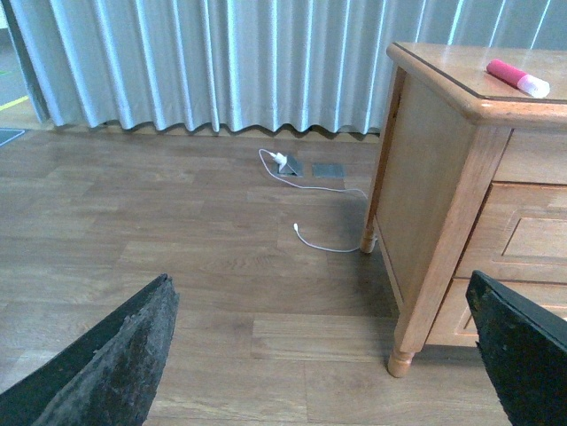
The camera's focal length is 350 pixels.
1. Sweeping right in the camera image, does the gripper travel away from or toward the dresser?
toward
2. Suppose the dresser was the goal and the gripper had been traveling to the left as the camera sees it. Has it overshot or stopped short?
overshot
